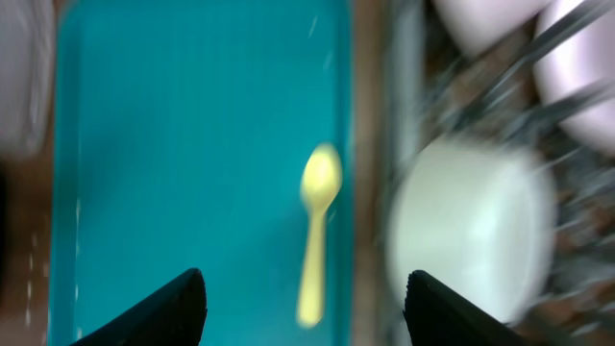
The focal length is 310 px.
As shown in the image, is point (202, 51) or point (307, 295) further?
point (202, 51)

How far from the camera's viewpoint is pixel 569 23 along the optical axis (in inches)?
9.81

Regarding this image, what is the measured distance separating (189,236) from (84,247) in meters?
0.120

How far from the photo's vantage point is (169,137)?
31.5 cm

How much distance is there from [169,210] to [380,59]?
9.91 inches

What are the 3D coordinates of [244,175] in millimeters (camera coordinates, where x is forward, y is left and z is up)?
(303, 58, -4)

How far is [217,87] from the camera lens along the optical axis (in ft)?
1.018

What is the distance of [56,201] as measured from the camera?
0.318 meters

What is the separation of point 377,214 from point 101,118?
11.78 inches

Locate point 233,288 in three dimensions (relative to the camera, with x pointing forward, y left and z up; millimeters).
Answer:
(301, 68, -113)

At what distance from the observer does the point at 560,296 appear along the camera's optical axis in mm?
254

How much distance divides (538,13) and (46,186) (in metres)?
0.503

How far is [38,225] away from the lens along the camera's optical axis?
0.335m

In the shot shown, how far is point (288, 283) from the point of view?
29.3 centimetres

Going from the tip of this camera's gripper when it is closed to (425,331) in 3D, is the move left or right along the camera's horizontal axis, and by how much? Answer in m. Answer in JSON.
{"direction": "right", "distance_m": 0.032}

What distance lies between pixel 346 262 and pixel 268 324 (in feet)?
0.318

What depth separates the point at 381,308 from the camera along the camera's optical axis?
263 mm

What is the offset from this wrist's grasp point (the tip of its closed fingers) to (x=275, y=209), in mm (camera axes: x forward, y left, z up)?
(203, 28, -1)

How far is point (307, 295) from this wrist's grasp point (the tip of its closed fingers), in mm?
202

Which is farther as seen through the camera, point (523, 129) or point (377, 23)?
point (377, 23)

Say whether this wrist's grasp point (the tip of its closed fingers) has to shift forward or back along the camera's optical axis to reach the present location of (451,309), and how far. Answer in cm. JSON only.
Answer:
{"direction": "back", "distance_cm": 2.7}

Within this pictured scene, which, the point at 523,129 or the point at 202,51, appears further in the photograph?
the point at 202,51

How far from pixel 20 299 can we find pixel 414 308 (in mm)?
432

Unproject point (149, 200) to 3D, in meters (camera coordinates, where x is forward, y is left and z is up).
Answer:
(0.316, 0.158, -0.029)

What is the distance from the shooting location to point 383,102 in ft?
0.926
